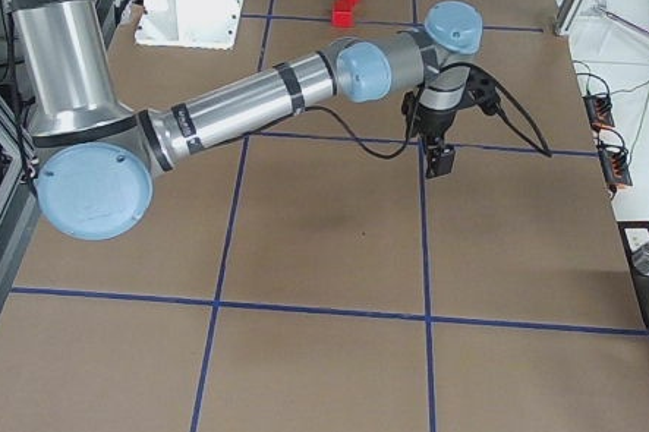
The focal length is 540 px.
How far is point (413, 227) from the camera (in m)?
1.116
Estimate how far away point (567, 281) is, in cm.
104.9
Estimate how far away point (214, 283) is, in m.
1.047
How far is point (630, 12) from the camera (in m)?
1.652
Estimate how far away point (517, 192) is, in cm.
116.6
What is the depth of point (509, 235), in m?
1.108
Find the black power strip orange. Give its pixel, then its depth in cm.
(598, 107), 138.5 cm
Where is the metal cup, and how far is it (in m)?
(648, 259), 1.084 m
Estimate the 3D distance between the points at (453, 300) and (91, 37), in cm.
78.1
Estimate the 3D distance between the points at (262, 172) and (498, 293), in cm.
54.3
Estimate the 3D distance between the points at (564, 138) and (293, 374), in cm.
80.1
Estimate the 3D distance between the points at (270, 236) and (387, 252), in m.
0.240
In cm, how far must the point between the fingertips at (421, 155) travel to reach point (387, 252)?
22.7
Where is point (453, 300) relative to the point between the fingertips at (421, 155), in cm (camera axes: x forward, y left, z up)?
5.0, -7.1, -27.6
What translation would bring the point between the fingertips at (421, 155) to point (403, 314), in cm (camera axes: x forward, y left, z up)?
3.2, 2.7, -29.6
